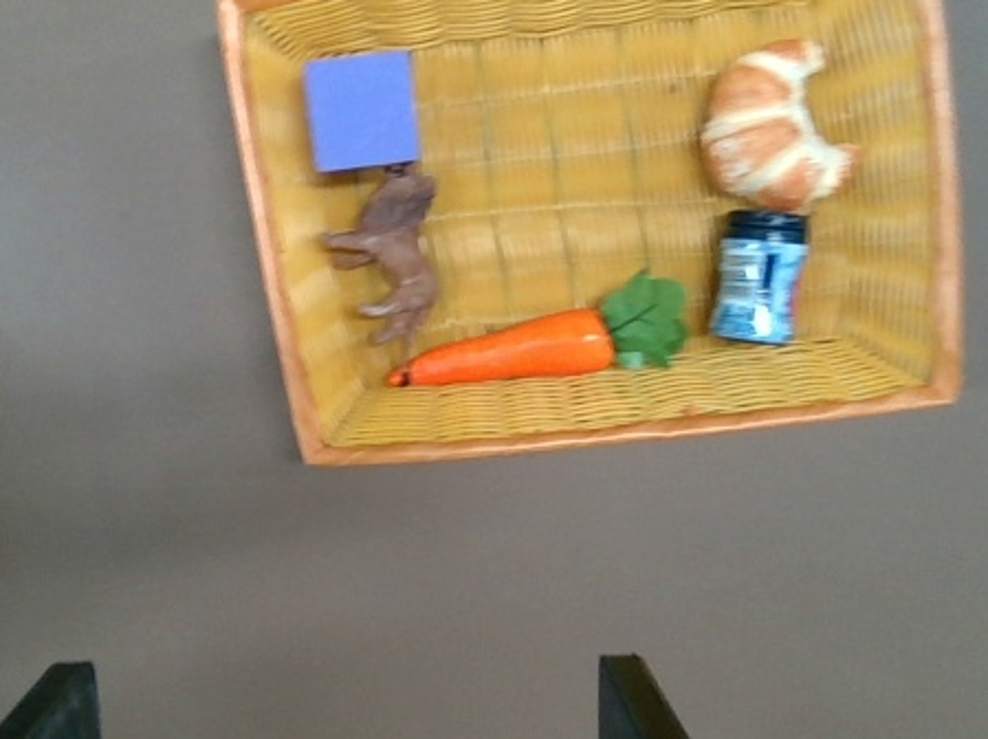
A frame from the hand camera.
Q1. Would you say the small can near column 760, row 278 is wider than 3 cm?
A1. yes

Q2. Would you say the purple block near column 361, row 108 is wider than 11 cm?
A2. no

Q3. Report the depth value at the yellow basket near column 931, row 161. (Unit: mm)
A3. 480 mm

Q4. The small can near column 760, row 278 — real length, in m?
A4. 0.076 m

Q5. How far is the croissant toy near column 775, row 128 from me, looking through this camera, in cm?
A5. 48.7 cm

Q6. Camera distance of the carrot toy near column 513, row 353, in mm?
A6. 539 mm

